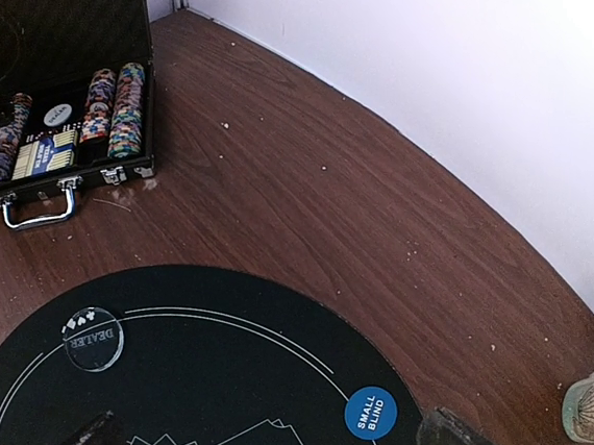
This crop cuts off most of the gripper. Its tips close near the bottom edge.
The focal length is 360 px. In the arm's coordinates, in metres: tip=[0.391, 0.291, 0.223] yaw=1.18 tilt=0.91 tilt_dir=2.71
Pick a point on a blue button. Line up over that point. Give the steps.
Blue button: pixel (370, 414)
Going straight down, the gripper lands at: (260, 429)
Gap right in the image: about 0.096 m
Gap up in the image: about 0.008 m
Image right, in the arm's axes = (cos(yaw), sin(yaw)) = (cos(1.18), sin(1.18)) = (0.381, 0.925)
Image up, in the arm's axes = (-sin(yaw), cos(yaw)) = (-0.925, 0.381)
Move = gap right * image right + gap up * image up = 0.096 * (0.381, 0.925) + 0.008 * (-0.925, 0.381) = (0.029, 0.092) m
Target = tip + move = (0.391, 0.291) + (0.029, 0.092) = (0.420, 0.383) m
Distance to move = sqrt(0.029^2 + 0.092^2) = 0.096 m
Lined up already (within 0.02 m)? 0.096 >= 0.02, so no
